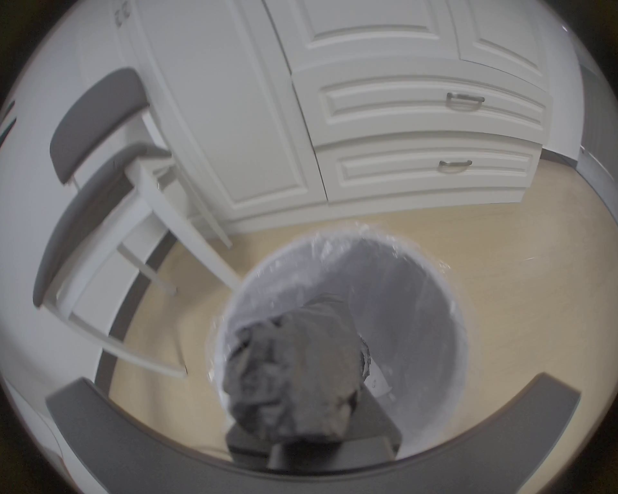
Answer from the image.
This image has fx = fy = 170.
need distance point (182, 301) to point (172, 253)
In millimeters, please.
454 millimeters
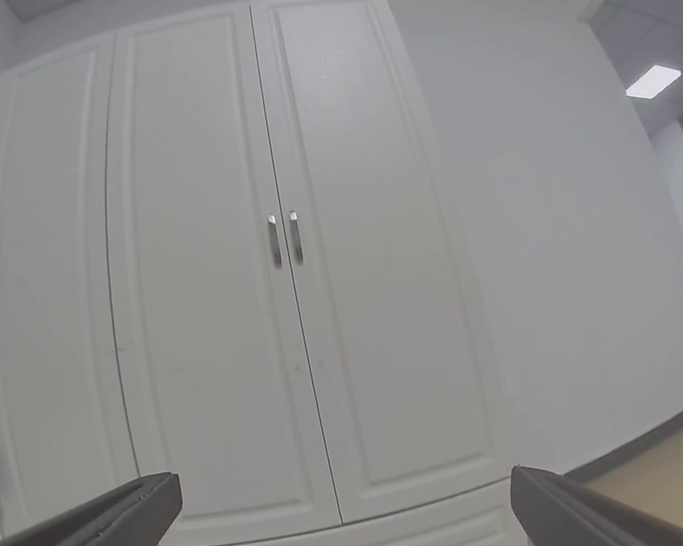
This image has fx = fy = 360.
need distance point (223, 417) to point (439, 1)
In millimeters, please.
2083 millimeters
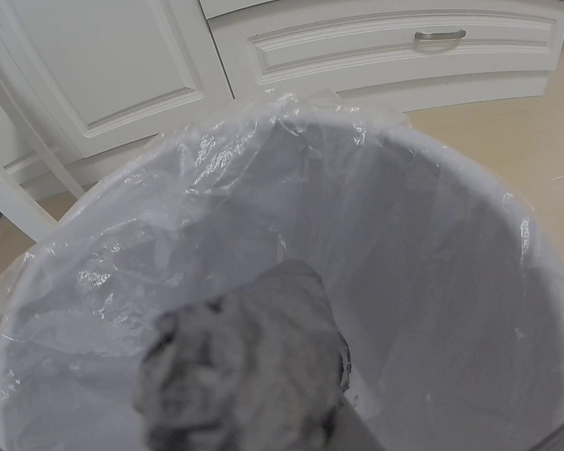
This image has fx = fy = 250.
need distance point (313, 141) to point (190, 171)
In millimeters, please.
67 millimeters
